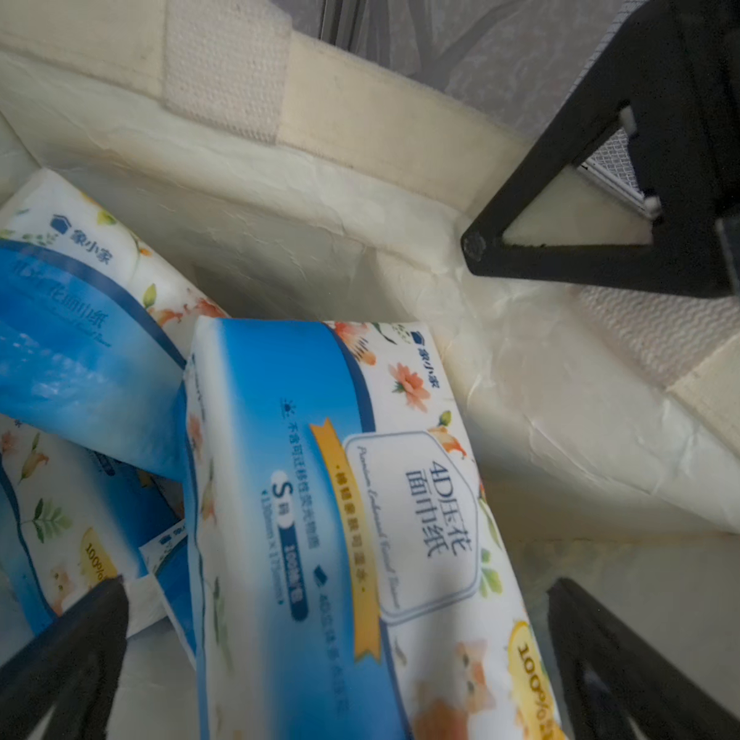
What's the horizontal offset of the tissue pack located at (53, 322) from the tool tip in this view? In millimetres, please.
Just about 97 mm left.
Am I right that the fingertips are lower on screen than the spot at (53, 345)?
Yes.
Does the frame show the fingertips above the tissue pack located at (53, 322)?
No.
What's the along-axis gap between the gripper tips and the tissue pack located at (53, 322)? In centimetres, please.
About 6.9 cm, forward only.
